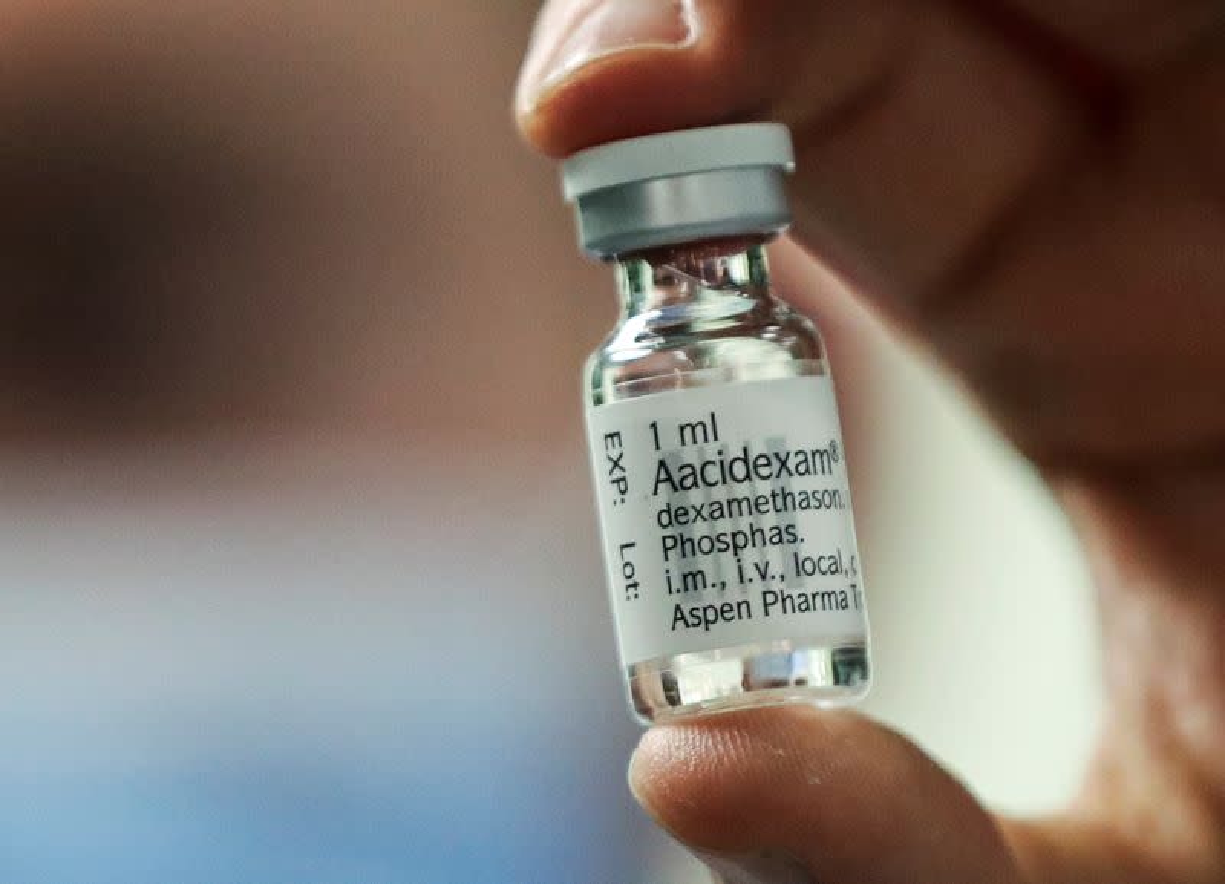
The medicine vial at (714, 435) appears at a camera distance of 6 inches.
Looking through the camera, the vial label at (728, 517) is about 6 inches away.
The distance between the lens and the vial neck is 7 inches.
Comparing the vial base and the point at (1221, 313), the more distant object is the point at (1221, 313).
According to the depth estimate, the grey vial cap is 6 inches from the camera.
